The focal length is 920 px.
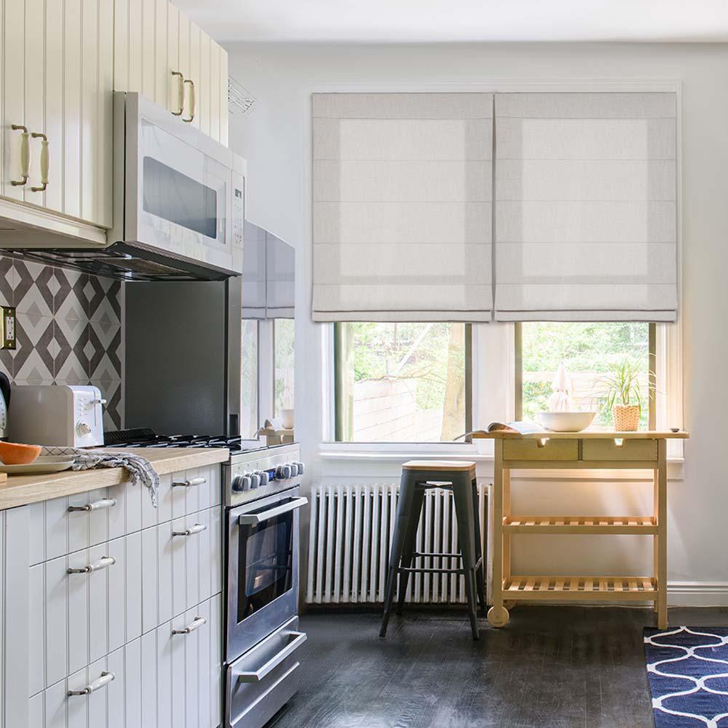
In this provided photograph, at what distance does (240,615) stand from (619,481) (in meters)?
2.28

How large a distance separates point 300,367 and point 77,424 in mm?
1996

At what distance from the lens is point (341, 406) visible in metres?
4.45

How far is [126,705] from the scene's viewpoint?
201cm

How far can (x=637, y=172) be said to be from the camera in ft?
13.9

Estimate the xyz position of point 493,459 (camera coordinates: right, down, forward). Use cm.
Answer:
(59, 43, 417)

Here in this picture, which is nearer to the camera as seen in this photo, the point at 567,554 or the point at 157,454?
the point at 157,454

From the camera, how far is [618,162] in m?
4.25

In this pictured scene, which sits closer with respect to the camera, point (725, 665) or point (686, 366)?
point (725, 665)

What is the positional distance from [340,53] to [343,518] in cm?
219

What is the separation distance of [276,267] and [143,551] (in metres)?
1.61

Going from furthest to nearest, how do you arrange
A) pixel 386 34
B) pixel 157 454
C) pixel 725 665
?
pixel 386 34
pixel 725 665
pixel 157 454

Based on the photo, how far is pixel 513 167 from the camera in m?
4.26

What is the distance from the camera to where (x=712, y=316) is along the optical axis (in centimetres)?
426

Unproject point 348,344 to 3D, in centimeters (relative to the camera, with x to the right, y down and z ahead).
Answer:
(-7, -9, 445)

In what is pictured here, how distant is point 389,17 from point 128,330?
1.82 meters

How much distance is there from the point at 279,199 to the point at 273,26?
0.76 metres

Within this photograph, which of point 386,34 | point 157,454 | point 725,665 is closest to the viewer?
point 157,454

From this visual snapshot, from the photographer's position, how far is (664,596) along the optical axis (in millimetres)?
3823

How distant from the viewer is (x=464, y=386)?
14.5 ft

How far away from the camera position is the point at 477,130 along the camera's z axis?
428 cm

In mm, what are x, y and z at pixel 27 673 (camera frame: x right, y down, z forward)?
(-597, 549, 1624)

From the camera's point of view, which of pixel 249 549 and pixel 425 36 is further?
pixel 425 36
